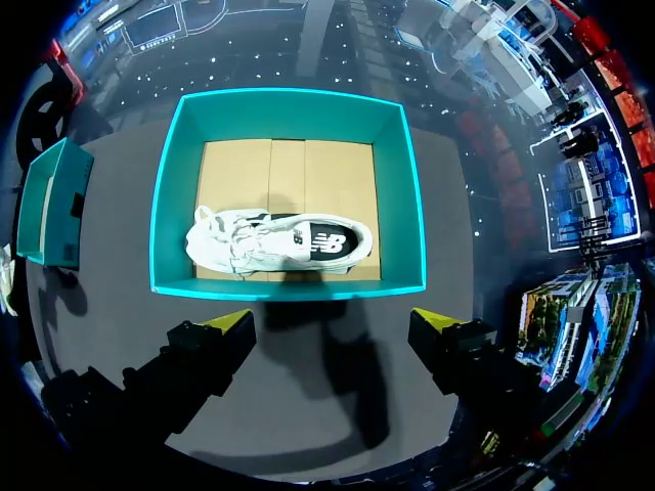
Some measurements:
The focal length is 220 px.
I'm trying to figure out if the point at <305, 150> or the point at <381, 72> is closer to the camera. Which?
The point at <305, 150>
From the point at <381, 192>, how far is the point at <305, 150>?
6.7 in
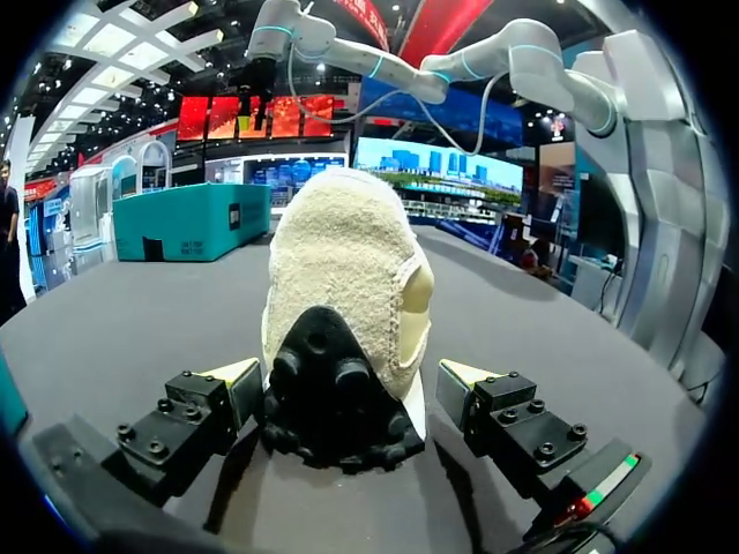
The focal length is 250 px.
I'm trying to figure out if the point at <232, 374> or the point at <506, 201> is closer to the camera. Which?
The point at <232, 374>
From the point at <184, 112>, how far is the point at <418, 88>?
251.6 in
